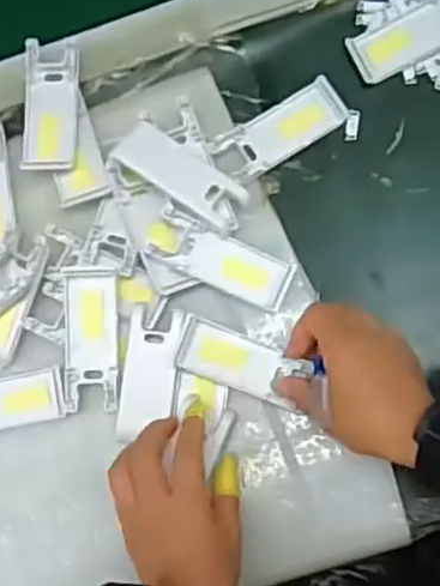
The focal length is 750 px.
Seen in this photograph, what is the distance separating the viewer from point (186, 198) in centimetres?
55.6

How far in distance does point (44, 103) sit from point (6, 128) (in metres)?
0.04

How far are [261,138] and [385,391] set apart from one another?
0.23m

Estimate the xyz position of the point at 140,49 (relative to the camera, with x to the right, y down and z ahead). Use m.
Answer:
(-0.060, -0.185, 0.604)

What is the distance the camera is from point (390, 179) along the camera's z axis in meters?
0.58

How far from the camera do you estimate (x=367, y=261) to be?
56.8 centimetres

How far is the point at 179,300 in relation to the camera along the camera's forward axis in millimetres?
555

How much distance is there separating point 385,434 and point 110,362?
0.685 feet

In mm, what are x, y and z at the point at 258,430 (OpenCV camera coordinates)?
(29, 102, 544)

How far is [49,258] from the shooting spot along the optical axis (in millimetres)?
565

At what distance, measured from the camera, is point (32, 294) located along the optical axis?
0.56 metres

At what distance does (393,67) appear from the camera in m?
0.59

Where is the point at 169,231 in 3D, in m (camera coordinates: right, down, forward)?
(-0.036, -0.043, 0.560)

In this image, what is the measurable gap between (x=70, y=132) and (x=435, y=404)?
33.6 cm

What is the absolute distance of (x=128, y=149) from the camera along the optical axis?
554 millimetres

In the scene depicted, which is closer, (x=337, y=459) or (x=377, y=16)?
(x=337, y=459)

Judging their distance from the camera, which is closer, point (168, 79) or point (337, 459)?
point (337, 459)

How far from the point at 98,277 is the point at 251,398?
0.467ft

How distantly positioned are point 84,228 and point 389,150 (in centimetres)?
23.9

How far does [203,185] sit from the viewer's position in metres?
0.56
